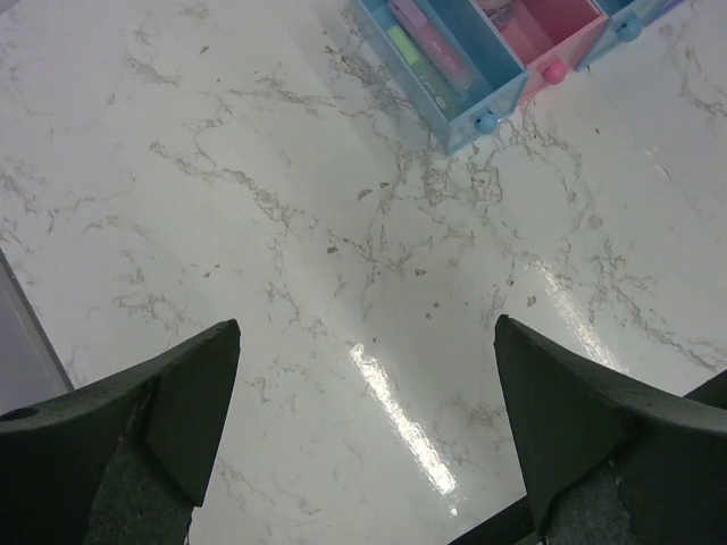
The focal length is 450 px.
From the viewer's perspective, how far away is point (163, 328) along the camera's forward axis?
1.424 feet

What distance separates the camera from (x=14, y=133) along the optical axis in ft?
1.534

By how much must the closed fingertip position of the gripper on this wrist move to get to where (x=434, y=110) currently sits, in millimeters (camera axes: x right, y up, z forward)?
(54, 152, 214)

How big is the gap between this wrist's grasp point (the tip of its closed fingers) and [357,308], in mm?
269

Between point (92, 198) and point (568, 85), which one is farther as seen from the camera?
point (92, 198)

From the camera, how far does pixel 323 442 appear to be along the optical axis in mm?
410

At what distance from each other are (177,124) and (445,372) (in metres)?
0.363

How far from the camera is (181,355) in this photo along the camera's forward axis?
10.9 centimetres

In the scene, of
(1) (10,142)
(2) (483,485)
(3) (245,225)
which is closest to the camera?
(2) (483,485)

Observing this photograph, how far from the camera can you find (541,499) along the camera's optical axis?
0.358ft

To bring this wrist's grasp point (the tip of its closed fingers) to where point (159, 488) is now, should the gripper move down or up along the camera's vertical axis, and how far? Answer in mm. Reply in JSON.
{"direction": "down", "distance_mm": 27}

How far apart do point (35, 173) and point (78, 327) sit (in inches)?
6.73

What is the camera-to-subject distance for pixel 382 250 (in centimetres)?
42.0

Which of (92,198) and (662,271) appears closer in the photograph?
(662,271)

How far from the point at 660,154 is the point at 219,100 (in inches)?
16.80

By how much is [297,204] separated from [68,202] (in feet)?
0.793

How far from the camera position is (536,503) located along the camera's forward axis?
0.368ft

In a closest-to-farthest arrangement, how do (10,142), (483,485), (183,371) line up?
(183,371)
(483,485)
(10,142)

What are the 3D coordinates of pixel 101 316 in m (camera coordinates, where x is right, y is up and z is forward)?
(-0.268, -0.042, 0.441)

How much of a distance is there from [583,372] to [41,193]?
21.35 inches

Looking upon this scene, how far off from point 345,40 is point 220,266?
0.257m

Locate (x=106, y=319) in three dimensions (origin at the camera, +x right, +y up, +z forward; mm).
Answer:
(-263, -45, 440)

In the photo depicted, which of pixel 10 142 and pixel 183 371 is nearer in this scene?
pixel 183 371

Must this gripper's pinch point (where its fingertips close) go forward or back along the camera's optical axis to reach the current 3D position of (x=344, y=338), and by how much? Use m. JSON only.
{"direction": "forward", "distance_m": 0.267}

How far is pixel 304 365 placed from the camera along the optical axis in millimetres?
418

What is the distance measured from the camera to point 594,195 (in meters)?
0.407

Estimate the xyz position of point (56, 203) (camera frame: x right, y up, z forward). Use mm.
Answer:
(-325, 73, 456)
